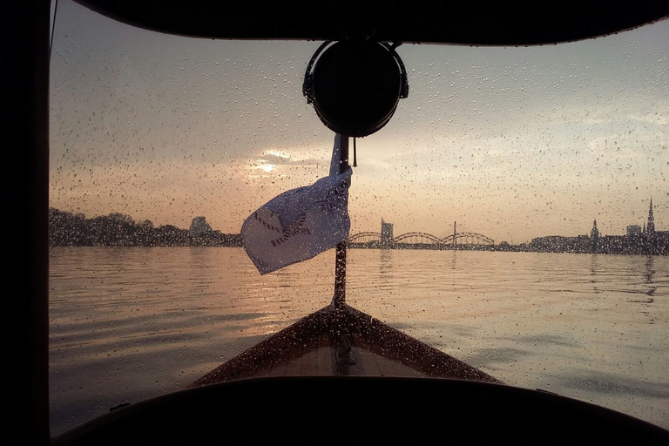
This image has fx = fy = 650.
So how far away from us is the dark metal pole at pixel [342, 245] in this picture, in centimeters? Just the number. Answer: 308.8
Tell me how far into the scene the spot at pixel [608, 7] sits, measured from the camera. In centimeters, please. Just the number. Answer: 185.5
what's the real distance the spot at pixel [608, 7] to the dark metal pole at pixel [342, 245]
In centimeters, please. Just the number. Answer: 161.4
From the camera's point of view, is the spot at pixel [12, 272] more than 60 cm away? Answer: yes
